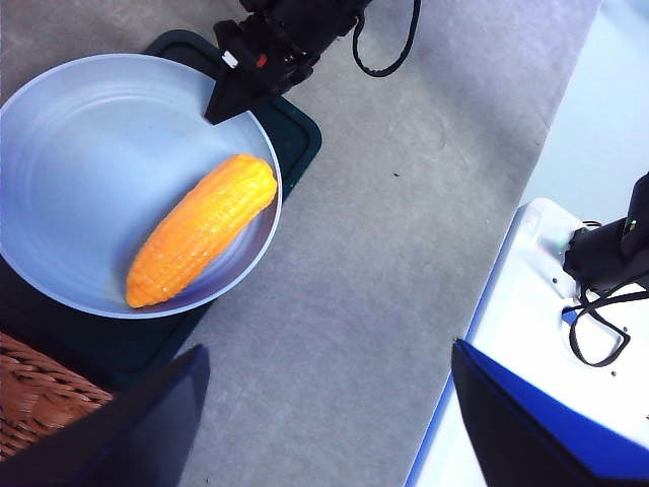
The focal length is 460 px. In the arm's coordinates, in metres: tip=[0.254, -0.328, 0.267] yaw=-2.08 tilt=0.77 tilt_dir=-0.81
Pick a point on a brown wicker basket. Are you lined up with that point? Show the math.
Brown wicker basket: pixel (44, 396)
Where the gripper would land, going straight down: (245, 399)
Error right in the image: about -0.120 m
Error up in the image: about -0.001 m
Image right, in the arm's axes = (cos(yaw), sin(yaw)) = (cos(-2.08), sin(-2.08)) = (-0.487, -0.873)
Image up, in the arm's axes = (-sin(yaw), cos(yaw)) = (0.873, -0.487)
Move = error right * image right + error up * image up = -0.120 * (-0.487, -0.873) + (-0.001) * (0.873, -0.487) = (0.058, 0.105) m
Goal = tip + move = (0.254, -0.328) + (0.058, 0.105) = (0.312, -0.223) m
Distance to move = sqrt(0.058^2 + 0.105^2) = 0.120 m
Lined up (within 0.02 m)? 0.120 >= 0.02, so no
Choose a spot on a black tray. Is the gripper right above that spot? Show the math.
Black tray: pixel (109, 350)
Where the gripper would land, going straight down: (245, 399)
Error right in the image: about -0.097 m
Error up in the image: about 0.032 m
Image right, in the arm's axes = (cos(yaw), sin(yaw)) = (cos(-2.08), sin(-2.08)) = (-0.487, -0.873)
Image up, in the arm's axes = (-sin(yaw), cos(yaw)) = (0.873, -0.487)
Move = error right * image right + error up * image up = -0.097 * (-0.487, -0.873) + 0.032 * (0.873, -0.487) = (0.075, 0.069) m
Goal = tip + move = (0.254, -0.328) + (0.075, 0.069) = (0.329, -0.259) m
Distance to move = sqrt(0.075^2 + 0.069^2) = 0.102 m
Lined up (within 0.02 m)? 0.102 >= 0.02, so no
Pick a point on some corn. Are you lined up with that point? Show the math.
Corn: pixel (199, 228)
Where the gripper would land, going straight down: (245, 399)
Error right in the image: about -0.044 m
Error up in the image: about 0.109 m
Image right, in the arm's axes = (cos(yaw), sin(yaw)) = (cos(-2.08), sin(-2.08)) = (-0.487, -0.873)
Image up, in the arm's axes = (-sin(yaw), cos(yaw)) = (0.873, -0.487)
Move = error right * image right + error up * image up = -0.044 * (-0.487, -0.873) + 0.109 * (0.873, -0.487) = (0.117, -0.015) m
Goal = tip + move = (0.254, -0.328) + (0.117, -0.015) = (0.371, -0.343) m
Distance to move = sqrt(0.117^2 + (-0.015)^2) = 0.118 m
Lined up (within 0.02 m)? 0.118 >= 0.02, so no
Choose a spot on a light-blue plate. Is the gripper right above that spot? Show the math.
Light-blue plate: pixel (106, 142)
Where the gripper would land, going straight down: (245, 399)
Error right in the image: about -0.119 m
Error up in the image: about 0.187 m
Image right, in the arm's axes = (cos(yaw), sin(yaw)) = (cos(-2.08), sin(-2.08)) = (-0.487, -0.873)
Image up, in the arm's axes = (-sin(yaw), cos(yaw)) = (0.873, -0.487)
Move = error right * image right + error up * image up = -0.119 * (-0.487, -0.873) + 0.187 * (0.873, -0.487) = (0.221, 0.013) m
Goal = tip + move = (0.254, -0.328) + (0.221, 0.013) = (0.475, -0.315) m
Distance to move = sqrt(0.221^2 + 0.013^2) = 0.221 m
Lined up (within 0.02 m)? 0.221 >= 0.02, so no
